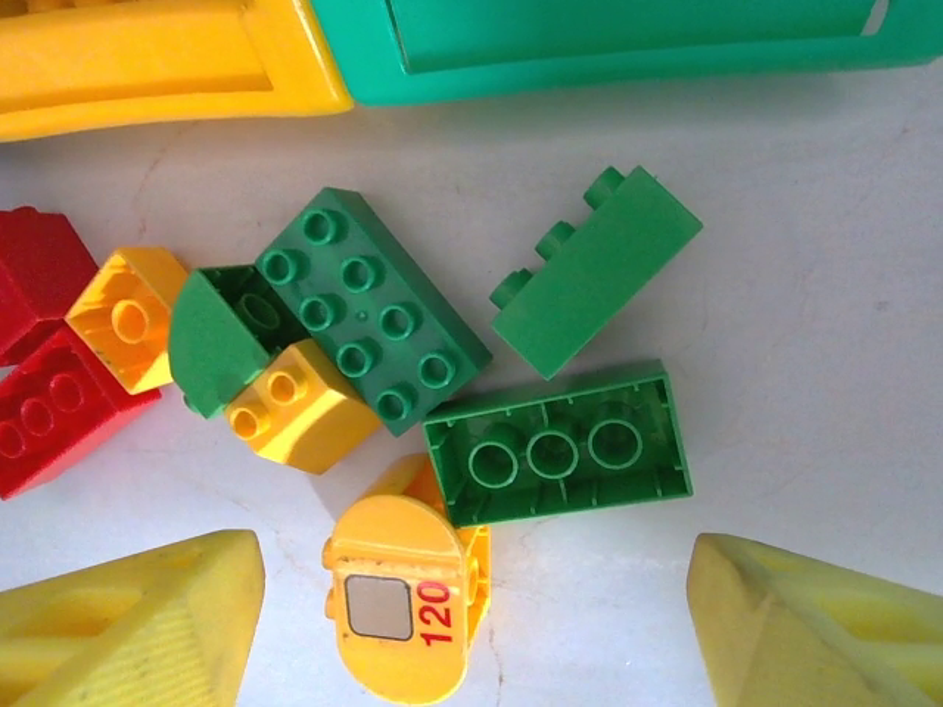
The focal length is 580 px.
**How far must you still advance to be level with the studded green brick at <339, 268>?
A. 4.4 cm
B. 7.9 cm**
B

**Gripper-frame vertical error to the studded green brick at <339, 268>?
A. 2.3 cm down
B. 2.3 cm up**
B

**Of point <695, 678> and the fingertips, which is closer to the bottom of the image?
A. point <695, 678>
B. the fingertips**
A

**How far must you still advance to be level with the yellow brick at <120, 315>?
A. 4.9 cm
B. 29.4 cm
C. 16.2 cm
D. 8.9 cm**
D

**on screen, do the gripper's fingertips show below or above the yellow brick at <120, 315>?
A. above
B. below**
B

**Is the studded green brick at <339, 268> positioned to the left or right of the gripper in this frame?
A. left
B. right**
A

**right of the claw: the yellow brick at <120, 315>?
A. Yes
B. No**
B

